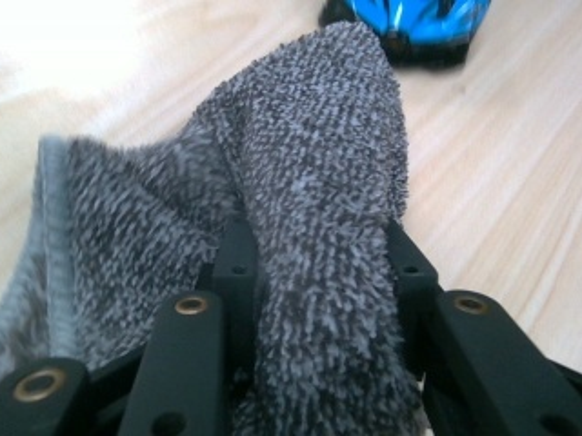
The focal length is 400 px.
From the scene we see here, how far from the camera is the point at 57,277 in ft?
0.301

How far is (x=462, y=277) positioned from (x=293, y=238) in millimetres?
83

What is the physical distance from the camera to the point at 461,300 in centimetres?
7.3

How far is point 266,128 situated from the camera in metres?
0.091

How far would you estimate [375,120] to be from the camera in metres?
0.092

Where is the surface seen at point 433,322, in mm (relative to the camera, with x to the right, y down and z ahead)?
(25, 19, 72)

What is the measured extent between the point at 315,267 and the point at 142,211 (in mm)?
51

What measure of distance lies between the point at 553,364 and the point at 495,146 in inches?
4.95

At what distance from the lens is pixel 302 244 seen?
0.075 m

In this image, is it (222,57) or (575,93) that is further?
(575,93)

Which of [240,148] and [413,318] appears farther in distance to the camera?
[240,148]

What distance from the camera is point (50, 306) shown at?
90 millimetres

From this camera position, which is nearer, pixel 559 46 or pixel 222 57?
pixel 222 57

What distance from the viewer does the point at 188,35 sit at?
0.164 meters

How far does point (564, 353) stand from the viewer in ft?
0.421

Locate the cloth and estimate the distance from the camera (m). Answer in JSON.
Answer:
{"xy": [313, 148], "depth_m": 0.086}

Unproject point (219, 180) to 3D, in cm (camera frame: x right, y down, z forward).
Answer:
(-1.9, -1.0, 10.1)
